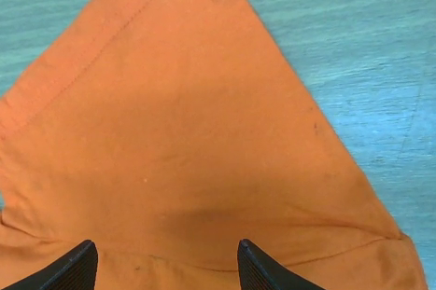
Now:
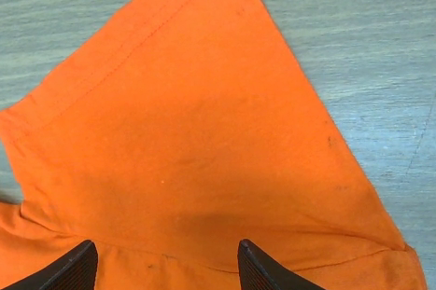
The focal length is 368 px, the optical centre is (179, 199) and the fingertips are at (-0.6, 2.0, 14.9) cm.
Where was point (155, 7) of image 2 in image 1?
out of view
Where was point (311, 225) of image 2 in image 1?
[301, 217]
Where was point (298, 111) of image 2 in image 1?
[281, 99]
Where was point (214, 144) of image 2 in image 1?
[195, 137]
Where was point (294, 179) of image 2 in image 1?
[281, 170]
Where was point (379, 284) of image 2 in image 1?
[375, 276]
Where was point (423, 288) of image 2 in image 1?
[421, 277]
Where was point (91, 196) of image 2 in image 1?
[73, 198]
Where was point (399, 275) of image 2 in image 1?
[395, 265]
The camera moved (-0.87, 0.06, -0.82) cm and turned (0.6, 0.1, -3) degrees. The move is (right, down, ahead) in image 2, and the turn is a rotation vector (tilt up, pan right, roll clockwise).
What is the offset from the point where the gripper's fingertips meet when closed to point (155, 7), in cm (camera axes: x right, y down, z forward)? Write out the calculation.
In image 1: out of view, so can't triangulate
Estimated depth: about 18.9 cm
Right of the camera: about -1.3 cm
Down from the camera: about -10.0 cm
Offset = (right, down, depth) - fingertips = (-1.3, -10.0, 18.9) - (-0.6, 2.0, 14.9) = (-0.7, -12.0, 4.0) cm
Between the fingers? no
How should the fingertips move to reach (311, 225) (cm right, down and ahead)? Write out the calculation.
In image 1: (301, 217)
Lens distortion: small
With the camera's turn undone = (301, 217) rotated by (-0.6, -0.1, 3) degrees = (299, 227)
Disparity in x = 299 - 311 = -12 px
Pixels from centre = 299 - 179 = 120 px
Depth = (focal length * move right - pixels from centre * move ahead) / disparity = (368 * (-0.87) - 120 * (-0.82)) / (-12) = (-320.16 - (-98.4)) / (-12) = -221.76 / (-12) = 18.5 cm
Right of the camera = (x - centre x) * depth / focal length = (311 - 179) * 18.5 / 368 = 6.6 cm
Down from the camera = (y - centre y) * depth / focal length = (225 - 199) * 18.5 / 368 = 1.3 cm
Offset = (right, down, depth) - fingertips = (6.6, 1.3, 18.5) - (-0.6, 2.0, 14.9) = (7.2, -0.7, 3.6) cm
Between the fingers? no
